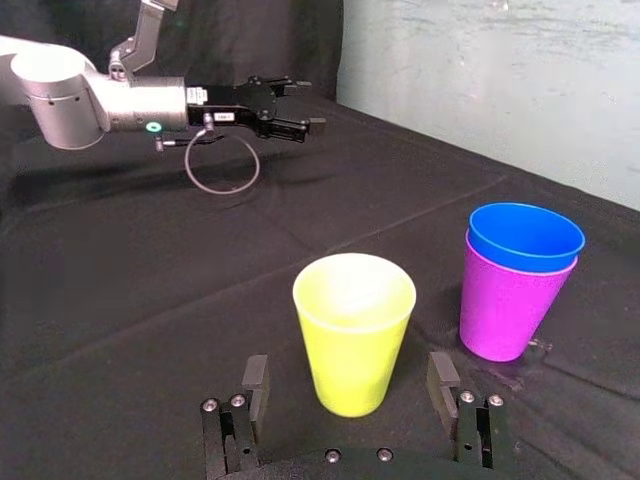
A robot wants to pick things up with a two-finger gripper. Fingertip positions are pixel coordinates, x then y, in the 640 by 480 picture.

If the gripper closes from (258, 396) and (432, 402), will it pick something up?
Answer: No

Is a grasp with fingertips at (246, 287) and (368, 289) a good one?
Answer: No

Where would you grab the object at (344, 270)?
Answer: [[277, 323], [427, 331]]

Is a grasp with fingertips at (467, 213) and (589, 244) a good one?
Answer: No

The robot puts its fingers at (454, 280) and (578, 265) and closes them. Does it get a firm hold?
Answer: Yes

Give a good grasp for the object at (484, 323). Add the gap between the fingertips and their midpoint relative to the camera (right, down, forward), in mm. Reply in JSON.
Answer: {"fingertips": [[446, 248], [587, 287]], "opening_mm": 85, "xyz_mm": [119, 13, 249]}

